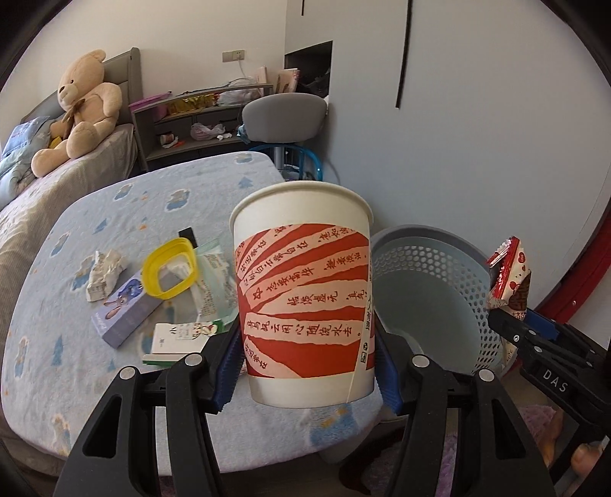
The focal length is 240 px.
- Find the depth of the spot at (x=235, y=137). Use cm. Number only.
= 117.4
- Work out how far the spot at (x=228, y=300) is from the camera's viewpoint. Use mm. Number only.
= 246
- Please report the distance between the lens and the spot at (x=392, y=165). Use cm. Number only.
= 58.3
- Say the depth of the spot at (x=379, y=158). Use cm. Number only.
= 63.7
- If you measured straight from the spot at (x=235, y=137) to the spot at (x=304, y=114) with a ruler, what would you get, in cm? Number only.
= 53.7
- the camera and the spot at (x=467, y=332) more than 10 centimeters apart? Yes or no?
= yes
